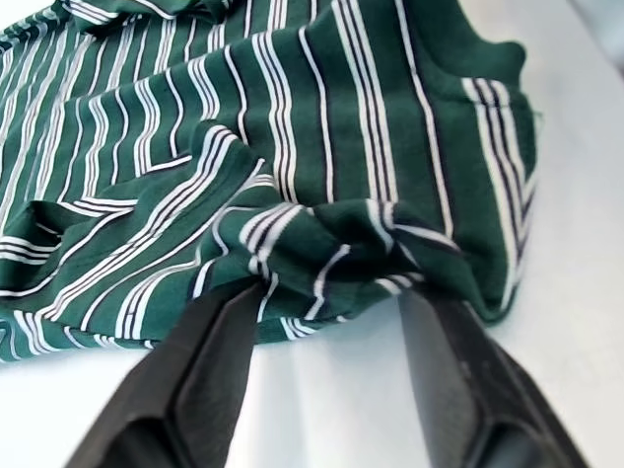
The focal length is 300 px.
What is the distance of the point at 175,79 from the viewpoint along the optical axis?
16.2cm

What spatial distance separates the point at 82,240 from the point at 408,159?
157 mm

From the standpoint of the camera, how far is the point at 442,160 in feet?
0.328

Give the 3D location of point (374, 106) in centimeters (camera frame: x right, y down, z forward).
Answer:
(2.4, -4.9, 11.8)

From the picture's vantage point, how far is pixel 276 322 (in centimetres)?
9.8

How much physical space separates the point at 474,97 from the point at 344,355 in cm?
10.0

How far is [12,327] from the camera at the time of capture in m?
0.141

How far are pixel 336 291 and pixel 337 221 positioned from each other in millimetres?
20

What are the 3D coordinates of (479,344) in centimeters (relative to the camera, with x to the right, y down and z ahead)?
(3.5, 2.3, 6.0)

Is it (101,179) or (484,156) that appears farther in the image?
(101,179)

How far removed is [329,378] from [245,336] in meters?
0.044

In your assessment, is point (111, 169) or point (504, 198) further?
point (111, 169)

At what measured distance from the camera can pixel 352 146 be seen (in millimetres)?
116

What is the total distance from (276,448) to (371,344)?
0.051 m

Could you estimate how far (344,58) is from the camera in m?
0.125

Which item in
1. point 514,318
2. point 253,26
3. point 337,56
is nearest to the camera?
point 514,318

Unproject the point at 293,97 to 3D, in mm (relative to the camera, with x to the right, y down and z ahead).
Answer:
(-8, -59, 134)

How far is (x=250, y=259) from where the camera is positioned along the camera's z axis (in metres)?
0.085

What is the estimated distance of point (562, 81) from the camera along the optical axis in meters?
0.109

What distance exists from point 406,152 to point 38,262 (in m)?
0.188

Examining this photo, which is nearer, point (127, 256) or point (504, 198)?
point (504, 198)

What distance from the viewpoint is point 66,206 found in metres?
0.166

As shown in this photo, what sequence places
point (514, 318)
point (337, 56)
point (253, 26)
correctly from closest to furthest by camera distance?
1. point (514, 318)
2. point (337, 56)
3. point (253, 26)
